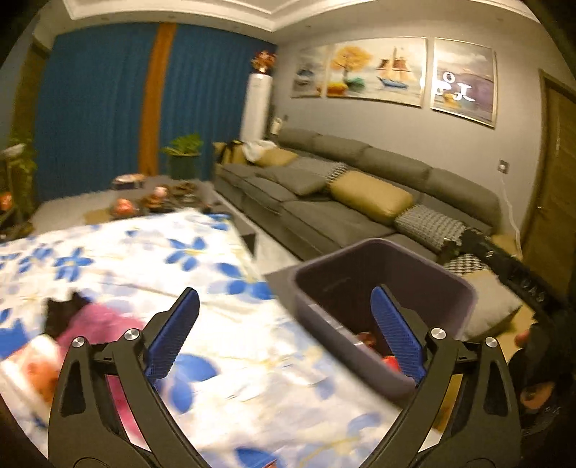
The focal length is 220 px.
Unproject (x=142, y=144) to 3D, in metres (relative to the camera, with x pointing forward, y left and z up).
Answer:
(2.270, 1.866, 1.105)

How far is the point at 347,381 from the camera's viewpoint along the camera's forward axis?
0.183 meters

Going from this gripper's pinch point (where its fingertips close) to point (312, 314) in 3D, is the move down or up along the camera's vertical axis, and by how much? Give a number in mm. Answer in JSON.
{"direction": "down", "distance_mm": 61}

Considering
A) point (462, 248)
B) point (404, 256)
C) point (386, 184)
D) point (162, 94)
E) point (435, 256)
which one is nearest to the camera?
point (404, 256)

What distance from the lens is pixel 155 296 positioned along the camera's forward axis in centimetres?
24.6

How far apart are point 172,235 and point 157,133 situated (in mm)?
2751

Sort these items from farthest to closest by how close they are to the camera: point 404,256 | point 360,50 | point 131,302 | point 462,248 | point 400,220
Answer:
point 360,50 > point 400,220 > point 462,248 > point 404,256 > point 131,302

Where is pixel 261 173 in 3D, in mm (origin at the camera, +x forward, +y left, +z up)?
(1977, 220, 514)

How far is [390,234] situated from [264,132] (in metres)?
2.497

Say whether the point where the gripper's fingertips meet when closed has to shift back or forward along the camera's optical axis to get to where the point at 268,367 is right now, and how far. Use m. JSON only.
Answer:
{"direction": "forward", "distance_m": 0.064}

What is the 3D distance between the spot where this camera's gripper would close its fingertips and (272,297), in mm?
176

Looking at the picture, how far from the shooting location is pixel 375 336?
0.396 metres

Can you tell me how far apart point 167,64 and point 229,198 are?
2.095 metres

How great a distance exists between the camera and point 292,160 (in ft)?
7.216

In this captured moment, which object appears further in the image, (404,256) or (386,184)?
(386,184)

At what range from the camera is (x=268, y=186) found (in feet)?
5.759

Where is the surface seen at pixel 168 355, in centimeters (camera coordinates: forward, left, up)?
(6.6, 4.5, -4.9)

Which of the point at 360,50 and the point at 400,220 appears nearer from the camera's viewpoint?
the point at 400,220

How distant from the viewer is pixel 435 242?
104.5 centimetres

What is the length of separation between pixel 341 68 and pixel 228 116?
173.5 centimetres

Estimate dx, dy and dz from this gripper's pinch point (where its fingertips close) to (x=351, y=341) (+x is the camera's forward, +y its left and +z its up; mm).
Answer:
(52, -63, -73)

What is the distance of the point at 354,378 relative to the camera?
0.610ft

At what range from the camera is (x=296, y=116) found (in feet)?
8.631

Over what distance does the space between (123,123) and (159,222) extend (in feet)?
8.875

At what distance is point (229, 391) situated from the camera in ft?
0.526

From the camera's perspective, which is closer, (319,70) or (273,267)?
(273,267)

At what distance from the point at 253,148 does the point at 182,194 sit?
1.858m
